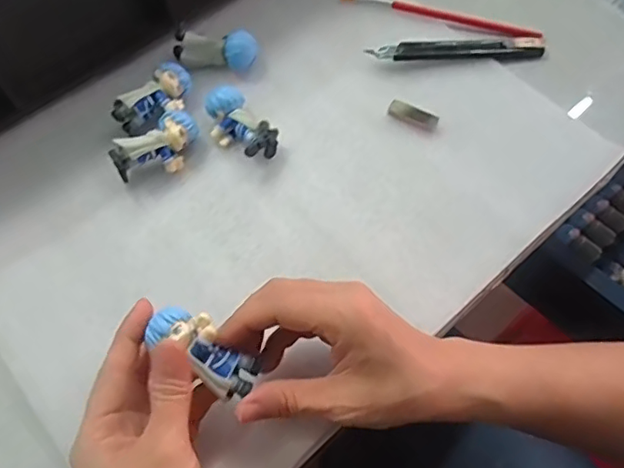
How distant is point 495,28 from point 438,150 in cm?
13.1

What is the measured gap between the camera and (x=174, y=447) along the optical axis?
260mm

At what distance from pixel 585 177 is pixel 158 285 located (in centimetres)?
30.5

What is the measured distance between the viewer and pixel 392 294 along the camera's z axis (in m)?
0.373

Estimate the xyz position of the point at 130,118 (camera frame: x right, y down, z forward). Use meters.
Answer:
(-0.130, -0.083, 0.417)

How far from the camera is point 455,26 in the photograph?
1.556 ft

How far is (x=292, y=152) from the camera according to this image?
424 millimetres

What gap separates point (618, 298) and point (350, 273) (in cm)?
29.8

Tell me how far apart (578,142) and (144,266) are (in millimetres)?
323

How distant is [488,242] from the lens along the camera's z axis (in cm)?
39.0

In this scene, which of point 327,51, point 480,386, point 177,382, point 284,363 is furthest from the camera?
point 327,51

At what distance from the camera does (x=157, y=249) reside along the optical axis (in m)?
0.383

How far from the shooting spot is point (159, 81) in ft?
1.384

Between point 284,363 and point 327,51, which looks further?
point 327,51

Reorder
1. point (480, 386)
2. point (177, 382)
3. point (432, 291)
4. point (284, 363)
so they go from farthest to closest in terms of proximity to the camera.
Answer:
point (432, 291) > point (284, 363) > point (480, 386) > point (177, 382)

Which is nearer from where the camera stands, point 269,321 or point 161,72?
point 269,321

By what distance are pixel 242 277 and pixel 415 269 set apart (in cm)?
11.2

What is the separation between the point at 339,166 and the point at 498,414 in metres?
0.199

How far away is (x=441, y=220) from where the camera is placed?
0.399m

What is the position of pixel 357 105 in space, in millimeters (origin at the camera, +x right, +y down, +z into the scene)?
(34, -97, 437)

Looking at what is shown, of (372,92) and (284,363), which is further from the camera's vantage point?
(372,92)

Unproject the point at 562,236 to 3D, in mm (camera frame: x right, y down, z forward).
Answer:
(289, 3, 673)

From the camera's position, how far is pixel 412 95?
43.7 centimetres
